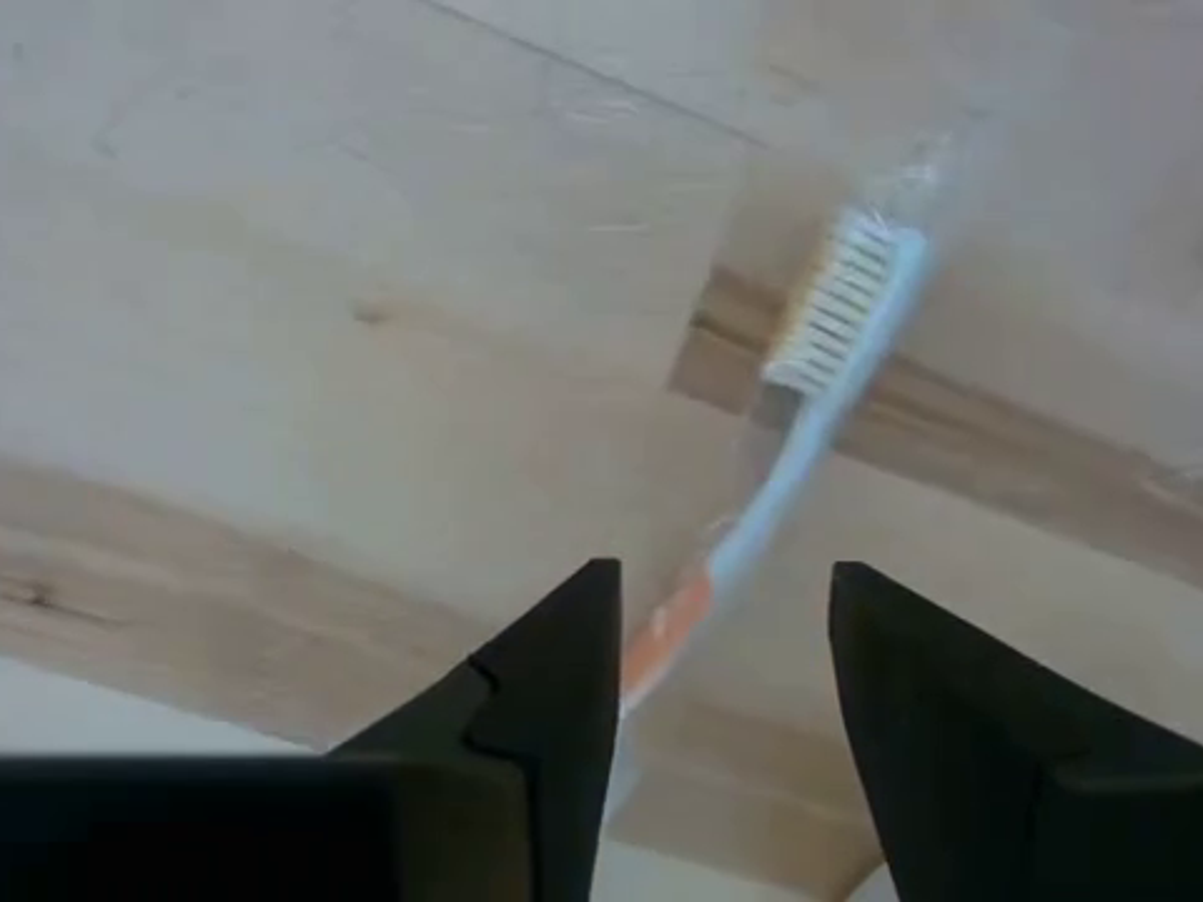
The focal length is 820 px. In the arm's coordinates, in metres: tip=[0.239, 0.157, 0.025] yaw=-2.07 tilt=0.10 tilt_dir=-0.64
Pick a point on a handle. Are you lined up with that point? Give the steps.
Handle: at (670, 627)
Going straight down, the gripper lands at: (705, 499)
Error right in the image ≈ -0.006 m
Error up in the image ≈ -0.024 m
Image right, in the arm's axes = (cos(yaw), sin(yaw)) = (cos(-2.07), sin(-2.07)) = (-0.479, -0.878)
Image up, in the arm's axes = (-sin(yaw), cos(yaw)) = (0.878, -0.479)
Move = error right × image right + error up × image up = -0.006 × (-0.479, -0.878) + (-0.024) × (0.878, -0.479) = (-0.018, 0.017) m
New position = tip + move = (0.239, 0.157) + (-0.018, 0.017) = (0.221, 0.174) m
Length of the move = √((-0.018)² + 0.017²) = 0.025 m
Lined up (within 0.02 m)? 0.025 ≥ 0.02, so no
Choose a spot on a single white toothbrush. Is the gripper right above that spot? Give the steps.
Single white toothbrush: at (808, 449)
Going straight down, the gripper lands at: (705, 499)
Error right in the image ≈ 0.017 m
Error up in the image ≈ 0.010 m
Image right, in the arm's axes = (cos(yaw), sin(yaw)) = (cos(-2.07), sin(-2.07)) = (-0.479, -0.878)
Image up, in the arm's axes = (-sin(yaw), cos(yaw)) = (0.878, -0.479)
Move = error right × image right + error up × image up = 0.017 × (-0.479, -0.878) + 0.010 × (0.878, -0.479) = (0.001, -0.020) m
New position = tip + move = (0.239, 0.157) + (0.001, -0.020) = (0.240, 0.137) m
Length of the move = √(0.001² + (-0.020)²) = 0.02002 m
Lined up (within 0.02 m)? 0.02002 ≥ 0.02, so no
